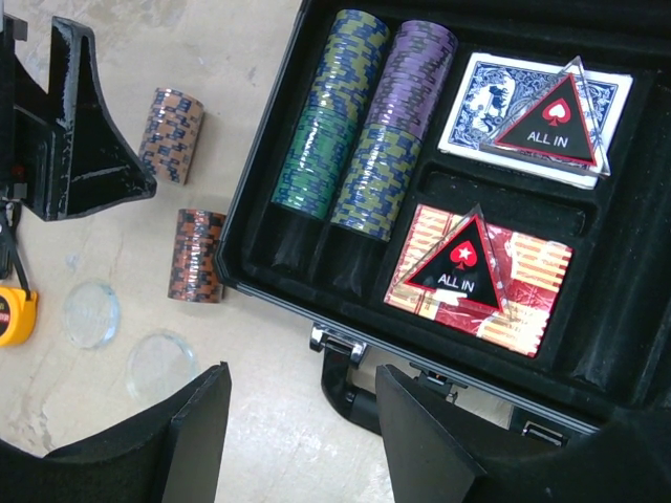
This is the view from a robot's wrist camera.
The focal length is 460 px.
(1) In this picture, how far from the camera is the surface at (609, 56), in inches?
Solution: 10.3 in
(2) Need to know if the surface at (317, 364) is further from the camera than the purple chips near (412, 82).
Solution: Yes
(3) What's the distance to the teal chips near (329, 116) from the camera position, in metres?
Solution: 0.294 m
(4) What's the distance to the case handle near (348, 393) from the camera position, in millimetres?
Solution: 293 mm
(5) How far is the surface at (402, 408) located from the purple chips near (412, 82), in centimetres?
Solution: 22.7 cm
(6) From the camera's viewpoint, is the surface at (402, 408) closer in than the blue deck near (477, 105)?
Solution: Yes
